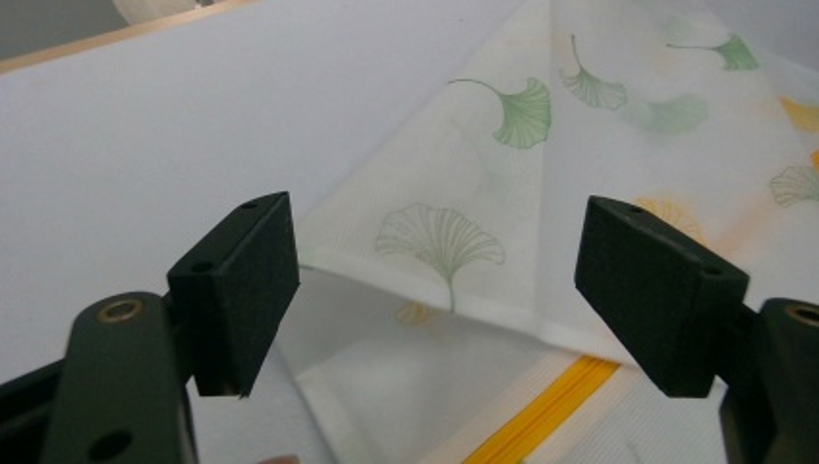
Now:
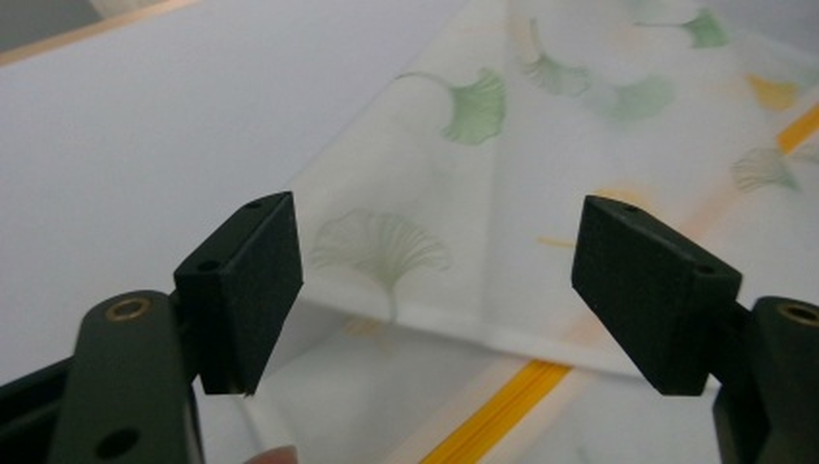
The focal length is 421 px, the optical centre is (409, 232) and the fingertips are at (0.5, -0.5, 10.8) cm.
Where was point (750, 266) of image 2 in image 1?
[793, 278]
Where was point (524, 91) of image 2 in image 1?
[567, 102]
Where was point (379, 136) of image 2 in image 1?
[434, 135]
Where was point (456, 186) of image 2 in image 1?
[508, 186]
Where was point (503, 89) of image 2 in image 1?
[548, 99]
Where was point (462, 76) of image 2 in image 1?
[509, 85]
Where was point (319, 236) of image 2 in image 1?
[384, 225]
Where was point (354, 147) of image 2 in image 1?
[411, 145]
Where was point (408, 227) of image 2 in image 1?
[464, 222]
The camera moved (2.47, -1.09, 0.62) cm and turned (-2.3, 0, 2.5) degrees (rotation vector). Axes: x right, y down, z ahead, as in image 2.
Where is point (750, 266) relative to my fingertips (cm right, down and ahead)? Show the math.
Same point in image 1: (793, 278)
Lens distortion: small
With the camera's turn undone = (793, 278) rotated by (2.3, 0, -2.5) degrees = (793, 244)
Parallax in x = 793 − 750 = 43 px
Pixels from centre = 793 − 409 = 384 px
Depth = (focal length × move right − pixels from centre × move ahead) / parallax = (421 × 2.47 − 384 × 0.62) / 43 = (1039.87 − 238.08) / 43 = 801.79 / 43 = 18.6 cm
Right of the camera ≈ 15.2 cm
Down from the camera ≈ 1.5 cm
From the fingertips = (right, down, depth) − fingertips = (15.2, 1.5, 18.6) − (0.5, -0.5, 10.8) = (14.7, 2.0, 7.8) cm
If I closed now, would that point be between the fingertips? no
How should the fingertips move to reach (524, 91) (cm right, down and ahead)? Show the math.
Same point in image 1: (567, 102)
Lens distortion: small
With the camera's turn undone = (567, 102) rotated by (2.3, 0, -2.5) degrees = (563, 76)
Parallax in x = 563 − 524 = 39 px
Pixels from centre = 563 − 409 = 154 px
Depth = (focal length × move right − pixels from centre × move ahead) / parallax = (421 × 2.47 − 154 × 0.62) / 39 = (1039.87 − 95.48) / 39 = 944.39 / 39 = 24.2 cm
Right of the camera = (x − centre x) × depth / focal length = (524 − 409) × 24.2 / 421 = 6.6 cm
Down from the camera = (y − centre y) × depth / focal length = (91 − 232) × 24.2 / 421 = -8.1 cm
From the fingertips = (right, down, depth) − fingertips = (6.6, -8.1, 24.2) − (0.5, -0.5, 10.8) = (6.1, -7.6, 13.4) cm
If I closed now, would that point be between the fingertips? no
